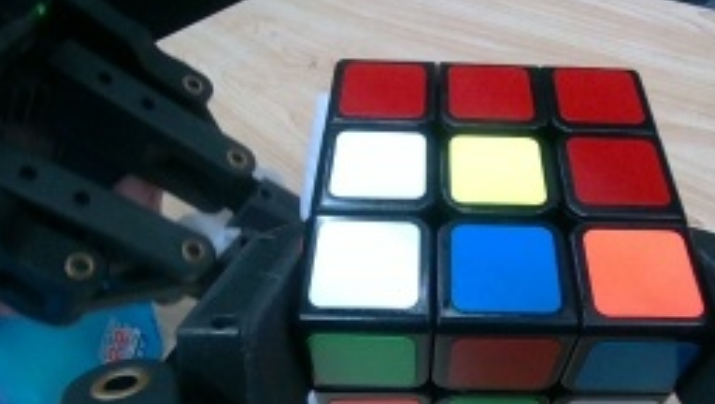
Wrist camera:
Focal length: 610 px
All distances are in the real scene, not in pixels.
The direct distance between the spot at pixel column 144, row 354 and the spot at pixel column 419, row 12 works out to 32.0 centimetres.
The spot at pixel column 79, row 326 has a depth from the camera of 21.4 centimetres.
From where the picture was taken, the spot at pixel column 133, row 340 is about 24.0 centimetres away.
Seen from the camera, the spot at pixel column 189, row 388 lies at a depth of 6.5 centimetres.
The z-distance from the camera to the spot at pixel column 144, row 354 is 24.4 centimetres.
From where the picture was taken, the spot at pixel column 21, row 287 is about 12.3 centimetres away.
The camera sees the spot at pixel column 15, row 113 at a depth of 14.5 centimetres.
